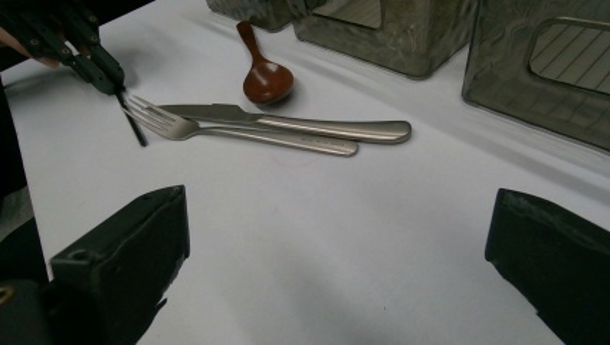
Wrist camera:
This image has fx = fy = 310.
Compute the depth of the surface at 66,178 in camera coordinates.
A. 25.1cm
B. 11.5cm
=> A. 25.1cm
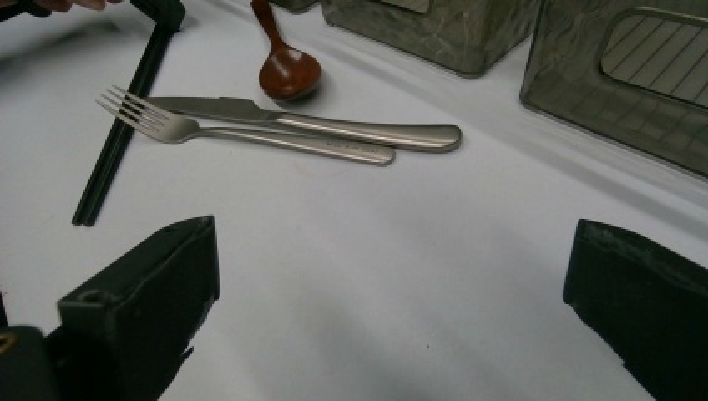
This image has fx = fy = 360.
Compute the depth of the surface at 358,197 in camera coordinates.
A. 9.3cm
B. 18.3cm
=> B. 18.3cm
